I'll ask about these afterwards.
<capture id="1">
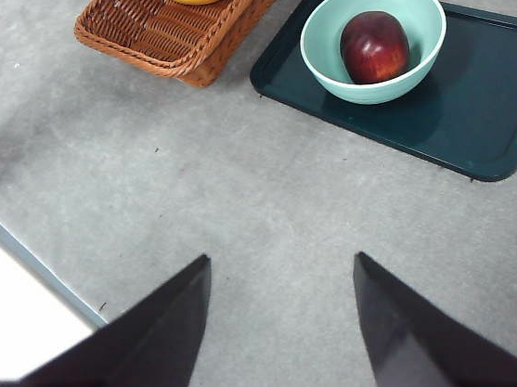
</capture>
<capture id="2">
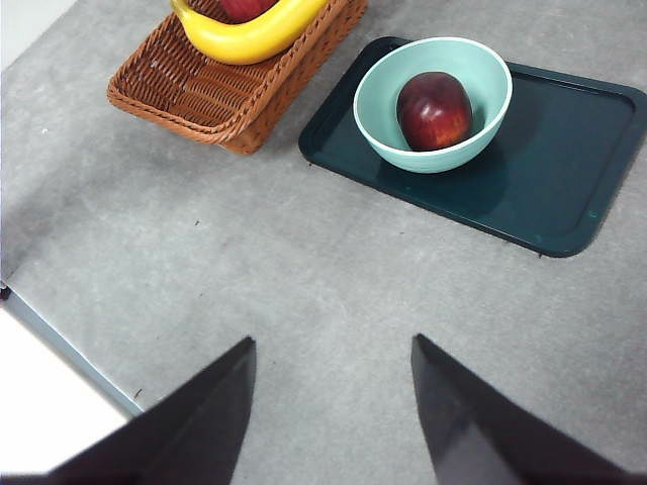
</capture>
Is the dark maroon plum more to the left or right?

Right.

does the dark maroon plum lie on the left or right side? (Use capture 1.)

Right.

